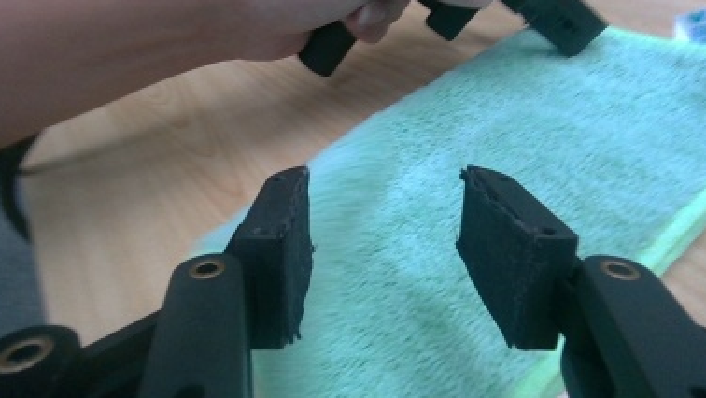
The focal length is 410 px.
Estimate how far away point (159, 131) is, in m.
0.255
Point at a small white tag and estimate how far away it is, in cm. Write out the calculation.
Pixel: (701, 25)
Endpoints: (701, 10), (701, 42)
Span in the image = 42 - 10 = 32 px
Actual span ≈ 1.5 cm
Depth = focal length * actual span / span in the image = 410 * 1.5 / 32 = 19.2 cm
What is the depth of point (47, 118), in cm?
20.6
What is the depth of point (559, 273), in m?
0.072
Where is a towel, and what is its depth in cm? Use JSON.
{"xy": [613, 126], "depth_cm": 18.0}
